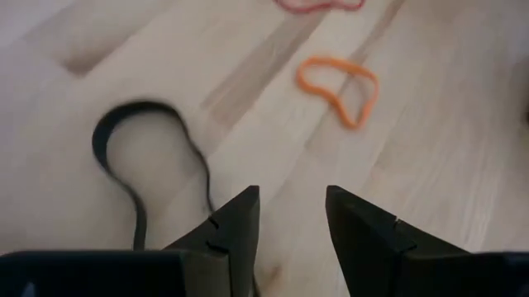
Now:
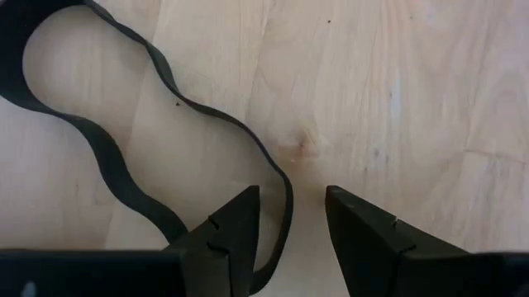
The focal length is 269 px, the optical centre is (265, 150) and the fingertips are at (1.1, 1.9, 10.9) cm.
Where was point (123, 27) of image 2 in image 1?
[191, 142]
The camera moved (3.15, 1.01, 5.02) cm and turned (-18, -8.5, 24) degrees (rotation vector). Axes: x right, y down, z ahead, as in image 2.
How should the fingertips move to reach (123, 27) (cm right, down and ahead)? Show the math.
Same point in image 1: (191, 142)
Lens distortion: small
Corrected for the turn = (191, 142) rotated by (18, 8.5, -24) degrees = (215, 82)
Parallax in x = 215 - 123 = 92 px
Pixels from centre = 215 - 265 = -50 px
Depth = (focal length · move right - pixels from centre · move ahead) / parallax = (269 · 3.15 - (-50) · 5.02) / 92 = (847.35 - (-251)) / 92 = 1098.35 / 92 = 11.9 cm
Right of the camera = (x - centre x) · depth / focal length = (123 - 265) · 11.9 / 269 = -6.3 cm
Down from the camera = (y - centre y) · depth / focal length = (27 - 150) · 11.9 / 269 = -5.4 cm
From the fingertips = (right, down, depth) - fingertips = (-6.3, -5.4, 11.9) - (1.1, 1.9, 10.9) = (-7.4, -7.3, 1.0) cm
If I closed now, would that point be between the fingertips? no
